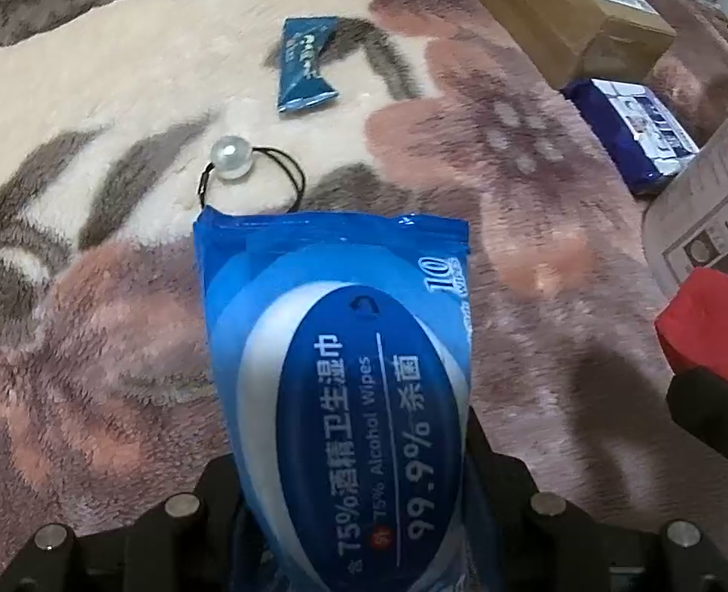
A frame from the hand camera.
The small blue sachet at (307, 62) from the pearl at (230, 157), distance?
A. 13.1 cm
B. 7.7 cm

B

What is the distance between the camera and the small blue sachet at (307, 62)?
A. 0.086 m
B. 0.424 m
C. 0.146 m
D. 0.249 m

D

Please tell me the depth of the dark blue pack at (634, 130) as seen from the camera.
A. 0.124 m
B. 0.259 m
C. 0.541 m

B

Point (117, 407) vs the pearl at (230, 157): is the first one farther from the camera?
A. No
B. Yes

A

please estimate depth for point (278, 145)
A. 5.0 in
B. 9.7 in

B

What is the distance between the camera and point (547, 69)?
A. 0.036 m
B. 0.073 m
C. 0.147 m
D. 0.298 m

D

